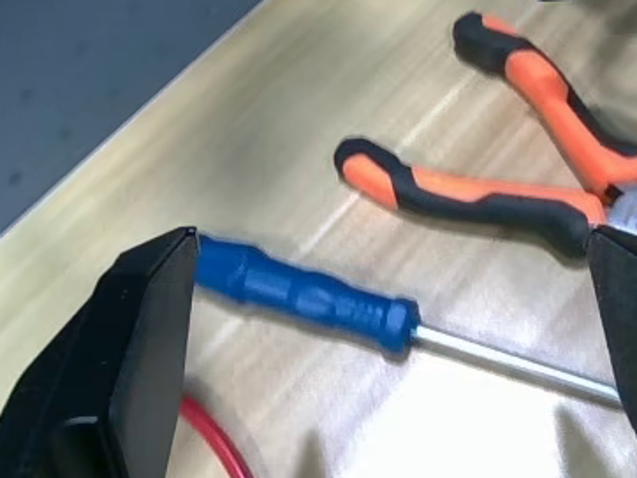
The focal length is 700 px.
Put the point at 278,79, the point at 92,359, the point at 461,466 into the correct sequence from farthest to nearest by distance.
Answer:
the point at 278,79 → the point at 461,466 → the point at 92,359

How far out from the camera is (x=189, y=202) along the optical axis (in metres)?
0.27

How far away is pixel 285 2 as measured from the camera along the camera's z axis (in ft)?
1.01

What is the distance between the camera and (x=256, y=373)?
238mm

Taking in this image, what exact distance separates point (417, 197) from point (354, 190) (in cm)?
2.8

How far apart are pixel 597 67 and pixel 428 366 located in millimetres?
141

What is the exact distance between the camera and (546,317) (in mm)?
223

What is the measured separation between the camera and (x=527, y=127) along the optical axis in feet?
0.85

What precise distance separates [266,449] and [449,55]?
169mm

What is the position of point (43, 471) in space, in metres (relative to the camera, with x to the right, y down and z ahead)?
(-0.029, 0.025, 0.077)

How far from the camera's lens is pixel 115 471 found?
87mm

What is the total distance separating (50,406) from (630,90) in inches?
9.80

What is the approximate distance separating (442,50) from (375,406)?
0.15 m

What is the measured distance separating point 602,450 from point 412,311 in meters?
0.07

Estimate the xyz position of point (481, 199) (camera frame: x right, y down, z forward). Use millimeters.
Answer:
(55, -14, 233)

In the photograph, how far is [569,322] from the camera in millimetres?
221

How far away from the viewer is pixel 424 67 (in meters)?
0.28

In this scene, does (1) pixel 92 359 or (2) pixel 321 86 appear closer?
(1) pixel 92 359

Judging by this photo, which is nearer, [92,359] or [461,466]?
[92,359]

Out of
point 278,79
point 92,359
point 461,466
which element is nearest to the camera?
point 92,359

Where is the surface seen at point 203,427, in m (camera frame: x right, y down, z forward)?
(-0.037, 0.061, 0.227)

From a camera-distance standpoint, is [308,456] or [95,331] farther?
[308,456]

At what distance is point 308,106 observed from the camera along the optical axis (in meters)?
0.28
